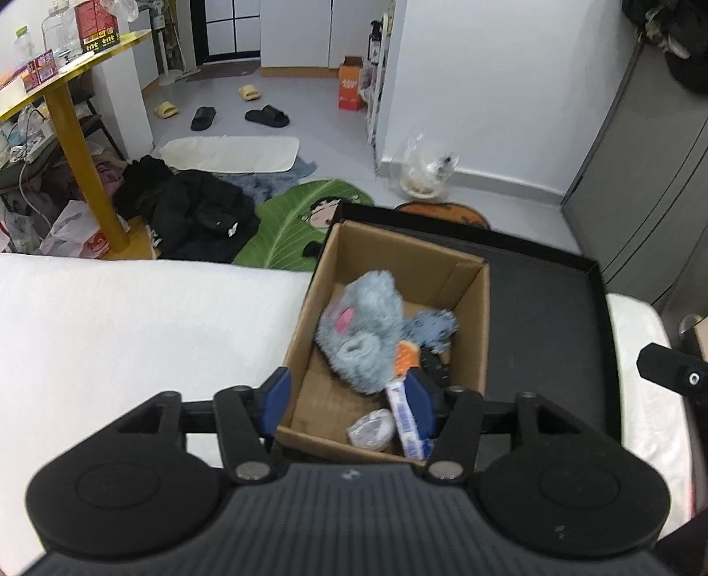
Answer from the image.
From where this photo was taken, how far away is the surface at (x=178, y=66)? -> ~1898mm
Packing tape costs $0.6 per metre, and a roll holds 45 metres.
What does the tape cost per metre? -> $0.6
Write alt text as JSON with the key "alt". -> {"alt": "Gripper above a cardboard box of assorted items on a table, with a room in the background"}
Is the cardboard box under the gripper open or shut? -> Open
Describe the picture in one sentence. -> A black gripper hovers over an open cardboard box holding a fluffy grey plush toy and other small items, with a cluttered room and scattered slippers behind.
